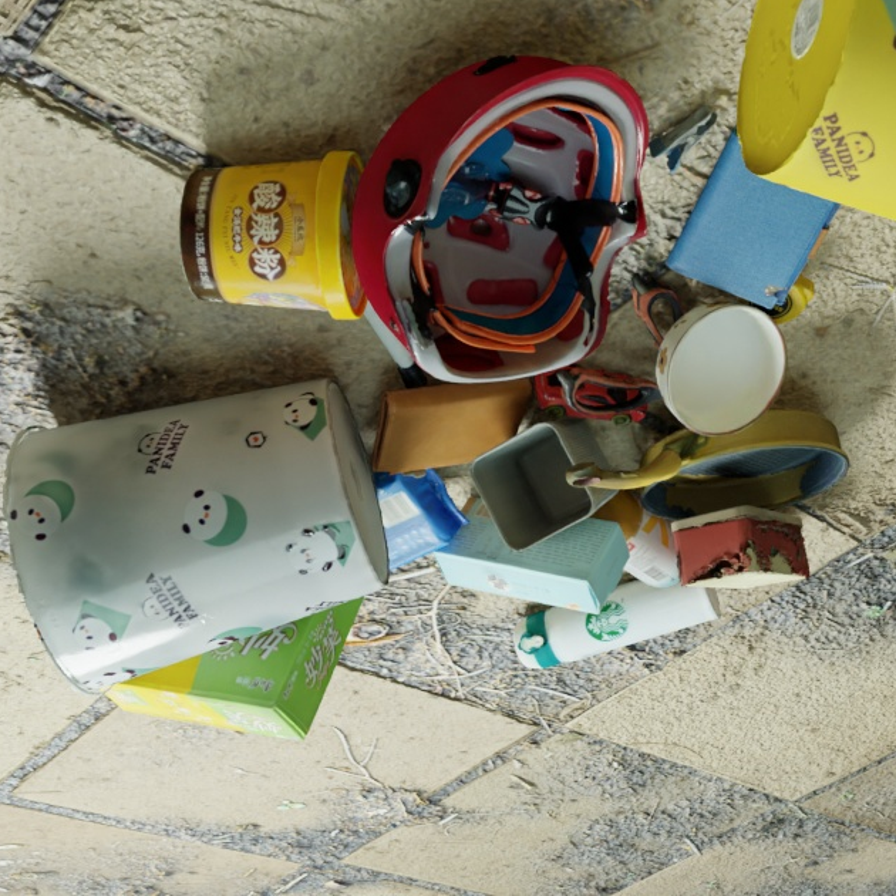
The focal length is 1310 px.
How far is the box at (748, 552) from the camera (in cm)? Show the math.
Opposite edges: (677, 558), (804, 539)
Physical span: about 12.8 cm
Apparent span = sqrt((804 - 677)^2 + (558 - 539)^2) = 128 px
Depth = focal length * physical span / apparent span = 1310 * 12.8 / 128 = 131.0 cm
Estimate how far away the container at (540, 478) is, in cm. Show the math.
Opposite edges: (486, 511), (599, 450)
Physical span: about 11.4 cm
Apparent span = sqrt((599 - 486)^2 + (511 - 450)^2) = 128 px
Depth = focal length * physical span / apparent span = 1310 * 11.4 / 128 = 116.7 cm
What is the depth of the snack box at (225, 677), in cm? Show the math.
Opposite edges: (105, 694), (357, 614)
Physical span: about 24.4 cm
Apparent span = sqrt((357 - 105)^2 + (694 - 614)^2) = 264 px
Depth = focal length * physical span / apparent span = 1310 * 24.4 / 264 = 121.1 cm
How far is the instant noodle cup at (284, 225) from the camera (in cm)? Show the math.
Opposite edges: (181, 235), (350, 235)
Physical span: about 12.0 cm
Apparent span = 350 - 181 = 169 px
Depth = focal length * physical span / apparent span = 1310 * 12.0 / 169 = 93.0 cm
